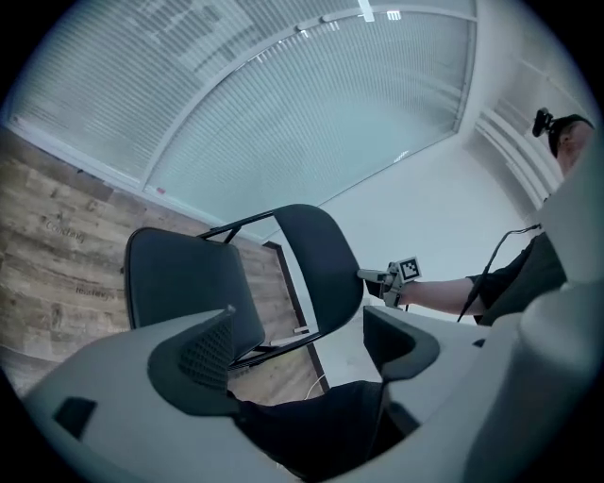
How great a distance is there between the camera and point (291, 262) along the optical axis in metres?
1.656

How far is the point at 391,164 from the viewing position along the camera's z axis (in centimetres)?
107.8

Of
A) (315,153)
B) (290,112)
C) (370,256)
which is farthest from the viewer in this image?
(370,256)

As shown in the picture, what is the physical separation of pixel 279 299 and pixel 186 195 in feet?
3.970

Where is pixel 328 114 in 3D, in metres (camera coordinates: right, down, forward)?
(0.137, -0.671, 0.604)

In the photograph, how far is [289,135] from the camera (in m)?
0.657

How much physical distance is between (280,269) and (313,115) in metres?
1.485

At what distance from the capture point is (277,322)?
1212 millimetres

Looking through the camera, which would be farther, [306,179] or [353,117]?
[306,179]

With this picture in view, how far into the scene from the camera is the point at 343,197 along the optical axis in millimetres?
1249

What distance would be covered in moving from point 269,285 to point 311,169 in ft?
3.619

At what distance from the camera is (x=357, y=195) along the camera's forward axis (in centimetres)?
120.2

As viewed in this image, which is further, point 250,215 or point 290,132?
point 250,215

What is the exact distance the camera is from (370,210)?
114.3 cm

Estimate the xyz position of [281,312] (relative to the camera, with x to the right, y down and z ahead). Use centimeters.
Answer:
(-21.3, 71.7, 131.5)

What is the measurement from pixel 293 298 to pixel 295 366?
705mm

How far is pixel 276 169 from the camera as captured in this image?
827 mm
